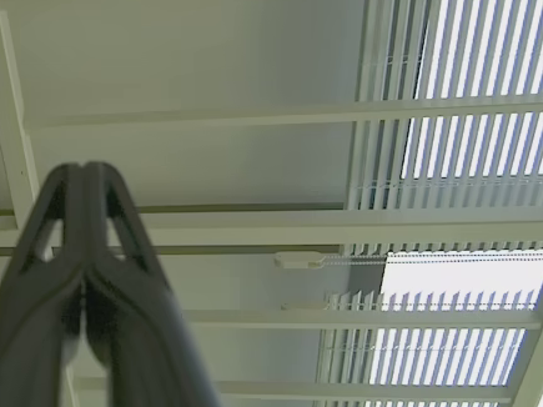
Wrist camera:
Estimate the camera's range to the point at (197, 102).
1.117m

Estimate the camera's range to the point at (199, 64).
1.074m

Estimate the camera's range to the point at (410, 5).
0.949m

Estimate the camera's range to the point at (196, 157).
1.168m

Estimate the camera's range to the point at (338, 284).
1.234m

